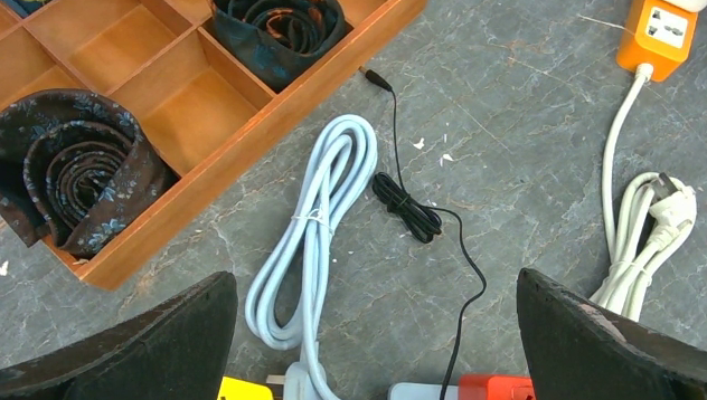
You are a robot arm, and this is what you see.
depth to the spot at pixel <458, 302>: 35.4 cm.
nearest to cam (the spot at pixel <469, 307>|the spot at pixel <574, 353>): The spot at pixel <574, 353>.
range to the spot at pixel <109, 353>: 8.8 cm.
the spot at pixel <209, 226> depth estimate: 36.3 cm.
